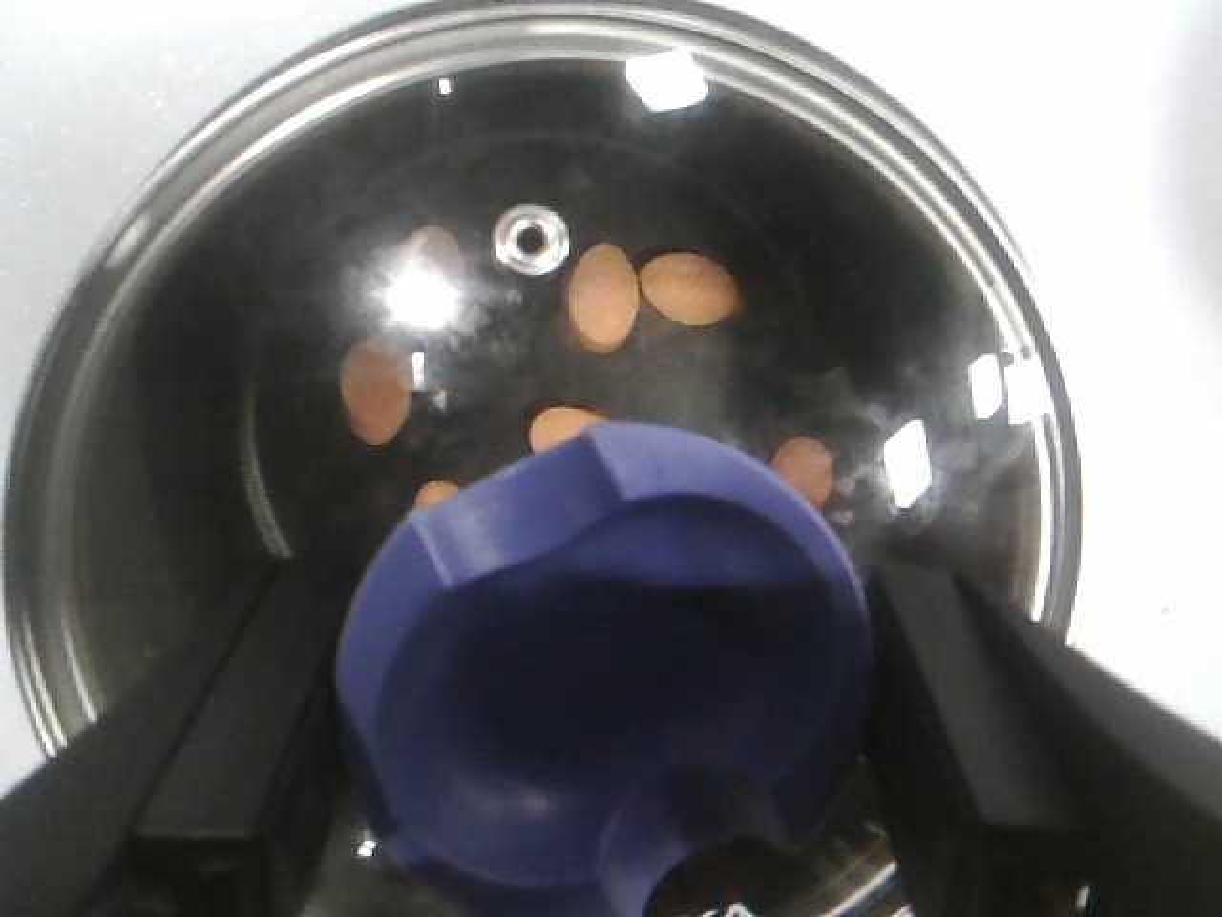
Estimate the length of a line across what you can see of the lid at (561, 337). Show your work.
Physical span: about 16.1 cm
Endpoints: (30, 399), (1024, 284)
Apparent span = sqrt((1024 - 30)^2 + (399 - 284)^2) = 1001 px
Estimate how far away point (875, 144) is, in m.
0.150
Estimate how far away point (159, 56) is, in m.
0.218
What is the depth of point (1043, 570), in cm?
16.5
